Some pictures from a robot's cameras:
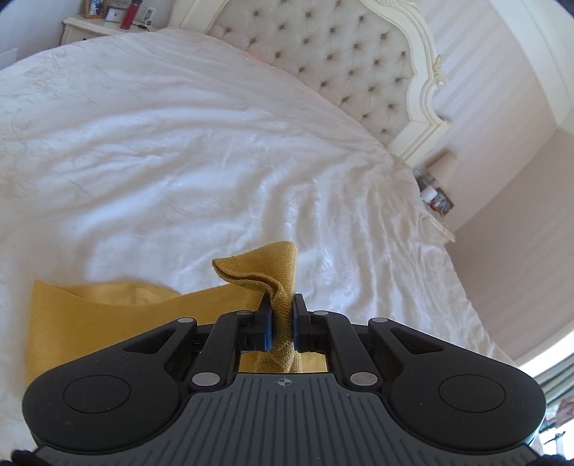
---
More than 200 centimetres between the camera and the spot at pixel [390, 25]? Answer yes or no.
No

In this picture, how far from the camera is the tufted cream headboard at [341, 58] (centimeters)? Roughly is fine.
116 centimetres

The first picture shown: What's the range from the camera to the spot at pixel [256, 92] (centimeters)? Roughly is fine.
83 centimetres

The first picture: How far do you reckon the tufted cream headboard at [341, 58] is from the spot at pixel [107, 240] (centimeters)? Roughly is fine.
141 centimetres

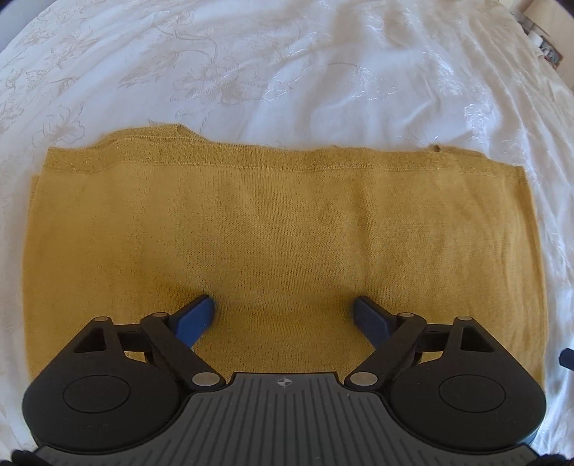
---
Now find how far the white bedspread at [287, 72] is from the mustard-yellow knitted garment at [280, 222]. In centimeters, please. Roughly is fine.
14 centimetres

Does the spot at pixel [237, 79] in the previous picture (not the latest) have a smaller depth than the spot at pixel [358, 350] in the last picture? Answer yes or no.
No

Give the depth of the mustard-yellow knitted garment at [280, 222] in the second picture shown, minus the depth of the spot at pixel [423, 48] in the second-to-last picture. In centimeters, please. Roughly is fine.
-90 centimetres

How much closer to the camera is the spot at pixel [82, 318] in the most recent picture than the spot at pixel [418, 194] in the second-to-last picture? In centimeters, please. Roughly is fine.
105 centimetres

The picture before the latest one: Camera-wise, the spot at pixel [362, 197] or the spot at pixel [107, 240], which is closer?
The spot at pixel [107, 240]

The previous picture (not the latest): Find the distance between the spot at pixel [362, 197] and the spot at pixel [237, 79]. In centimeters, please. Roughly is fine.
61 centimetres

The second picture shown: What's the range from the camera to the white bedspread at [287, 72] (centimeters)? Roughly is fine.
19 centimetres

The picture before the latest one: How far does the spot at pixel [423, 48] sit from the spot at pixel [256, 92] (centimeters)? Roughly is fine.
106 centimetres

